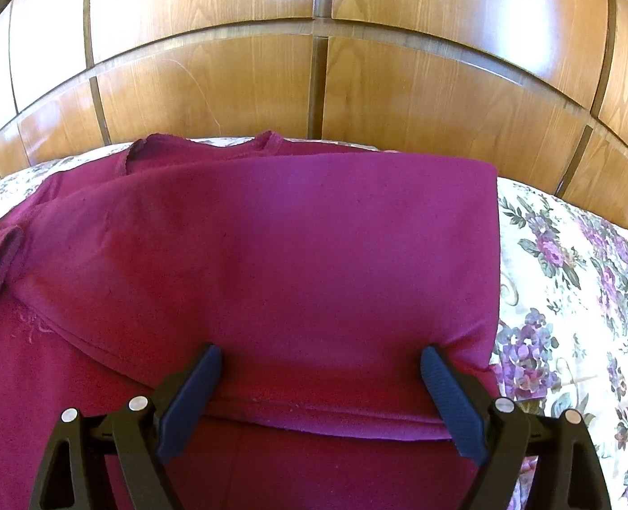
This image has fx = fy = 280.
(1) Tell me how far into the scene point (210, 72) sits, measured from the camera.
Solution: Roughly 28.4 cm.
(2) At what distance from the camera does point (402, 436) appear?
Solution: Roughly 8.2 cm.
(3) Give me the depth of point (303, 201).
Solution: Roughly 12.4 cm.
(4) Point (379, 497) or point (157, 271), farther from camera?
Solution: Point (157, 271).
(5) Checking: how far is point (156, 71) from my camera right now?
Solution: Roughly 28.1 cm.
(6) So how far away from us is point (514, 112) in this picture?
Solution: Roughly 24.3 cm.
